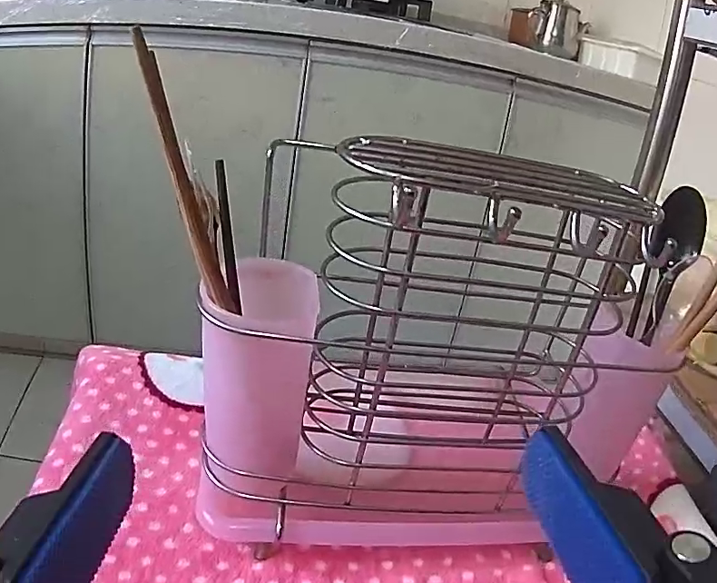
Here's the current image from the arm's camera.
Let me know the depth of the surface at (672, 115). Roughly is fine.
566 millimetres

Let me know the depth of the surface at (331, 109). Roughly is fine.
971 millimetres

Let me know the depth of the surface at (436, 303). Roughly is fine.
1193 millimetres

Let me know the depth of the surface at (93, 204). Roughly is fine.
979 millimetres

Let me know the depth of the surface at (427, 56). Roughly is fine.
947 millimetres

